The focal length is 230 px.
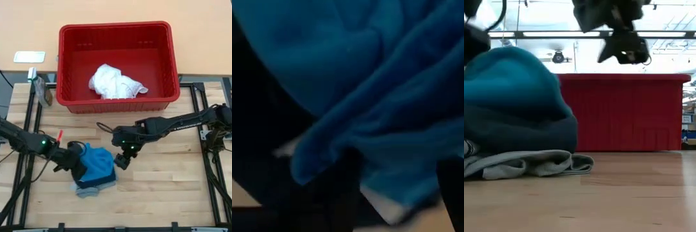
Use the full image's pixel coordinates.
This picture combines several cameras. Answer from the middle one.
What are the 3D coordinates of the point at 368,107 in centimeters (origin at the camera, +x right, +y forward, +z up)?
(0.9, 10.1, 0.4)

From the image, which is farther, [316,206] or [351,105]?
[351,105]

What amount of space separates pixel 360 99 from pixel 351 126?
0.013 m

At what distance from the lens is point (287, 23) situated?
10.5cm

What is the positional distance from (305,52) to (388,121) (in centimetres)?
4.9

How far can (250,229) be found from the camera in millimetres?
38

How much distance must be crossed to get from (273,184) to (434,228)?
0.660 feet

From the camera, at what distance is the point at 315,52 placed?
0.106 m

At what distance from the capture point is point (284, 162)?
5.18 inches

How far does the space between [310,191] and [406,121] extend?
0.168 ft

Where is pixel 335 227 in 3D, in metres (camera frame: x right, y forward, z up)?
(-0.004, 0.065, -0.032)

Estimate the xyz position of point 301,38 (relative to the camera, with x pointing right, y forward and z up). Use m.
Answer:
(-0.021, 0.107, 0.035)

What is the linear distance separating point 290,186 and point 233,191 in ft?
0.168

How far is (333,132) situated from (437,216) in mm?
207

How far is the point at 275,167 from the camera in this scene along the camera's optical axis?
0.131m

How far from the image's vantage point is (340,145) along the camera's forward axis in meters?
0.105

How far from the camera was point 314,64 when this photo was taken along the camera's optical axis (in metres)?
0.107

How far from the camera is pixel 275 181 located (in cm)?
13.0

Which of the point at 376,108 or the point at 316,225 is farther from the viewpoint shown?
the point at 376,108

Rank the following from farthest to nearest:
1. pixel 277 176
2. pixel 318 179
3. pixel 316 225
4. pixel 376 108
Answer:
pixel 277 176
pixel 376 108
pixel 318 179
pixel 316 225

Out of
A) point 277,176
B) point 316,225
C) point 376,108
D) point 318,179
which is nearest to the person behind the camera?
point 316,225

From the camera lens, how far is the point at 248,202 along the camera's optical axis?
161 mm

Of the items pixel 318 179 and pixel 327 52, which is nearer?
pixel 318 179
